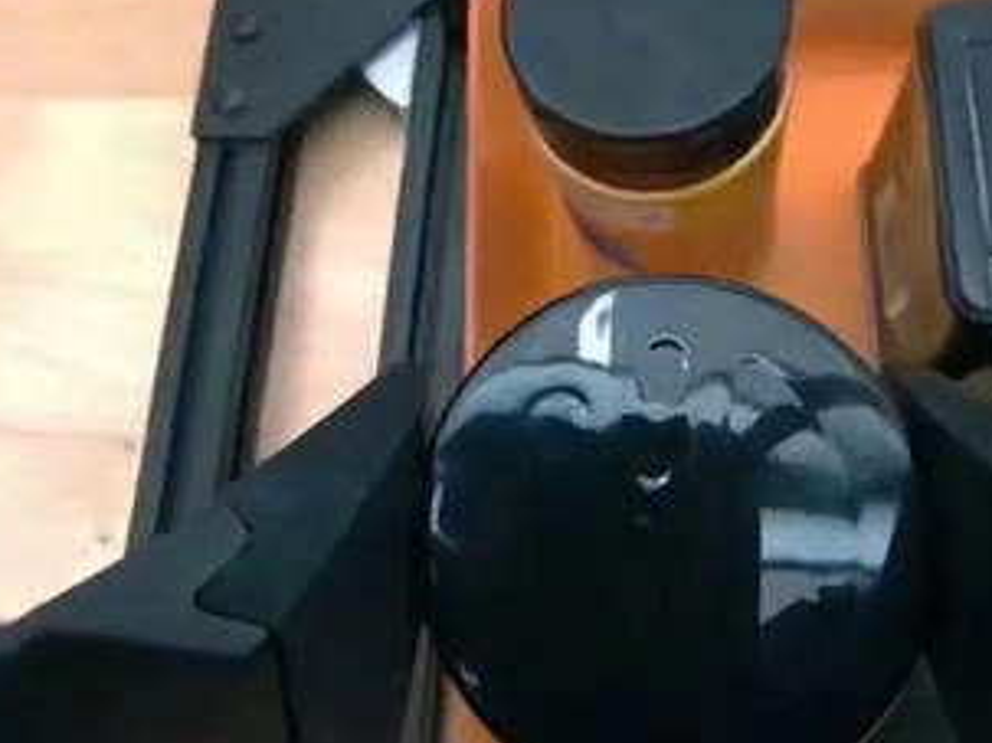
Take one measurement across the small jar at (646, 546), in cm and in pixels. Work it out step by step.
True size ≈ 4.0 cm
Edge pixels: (427, 546), (918, 546)
Size in the image = 918 - 427 = 491 px
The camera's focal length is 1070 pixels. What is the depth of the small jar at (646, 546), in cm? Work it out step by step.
Distance from the camera = focal length * true size / size in the image = 1070 * 4.0 / 491 = 8.7 cm
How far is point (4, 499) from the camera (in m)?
0.267
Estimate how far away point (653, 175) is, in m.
0.159
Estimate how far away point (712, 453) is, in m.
0.087
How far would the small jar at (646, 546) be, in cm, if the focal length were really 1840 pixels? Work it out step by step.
Distance from the camera = focal length * true size / size in the image = 1840 * 4.0 / 491 = 15.0 cm
